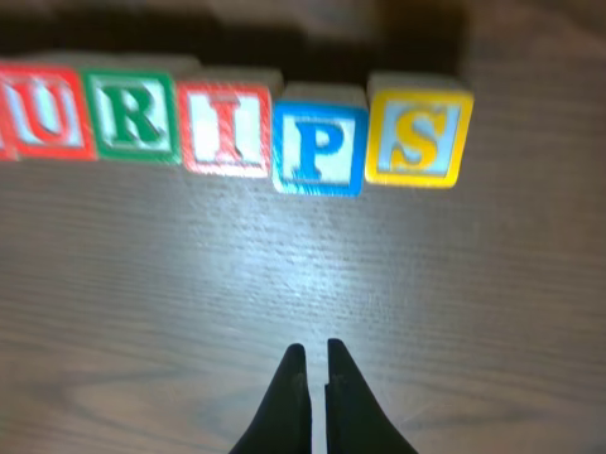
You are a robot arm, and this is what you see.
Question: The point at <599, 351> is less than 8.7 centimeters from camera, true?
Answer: No

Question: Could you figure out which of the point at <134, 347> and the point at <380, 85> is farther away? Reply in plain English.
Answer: That would be the point at <134, 347>.

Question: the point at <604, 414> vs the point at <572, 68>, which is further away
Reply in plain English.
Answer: The point at <604, 414>, it's more distant.

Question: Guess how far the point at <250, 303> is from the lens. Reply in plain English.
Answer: Depth: 20.5 centimeters.

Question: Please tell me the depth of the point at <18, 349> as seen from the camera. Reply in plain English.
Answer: It's about 23.9 centimeters away.

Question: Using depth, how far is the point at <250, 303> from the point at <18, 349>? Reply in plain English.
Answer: They're about 14.9 centimeters apart.

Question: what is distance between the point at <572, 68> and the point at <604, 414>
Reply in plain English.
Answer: approx 18.9 centimeters

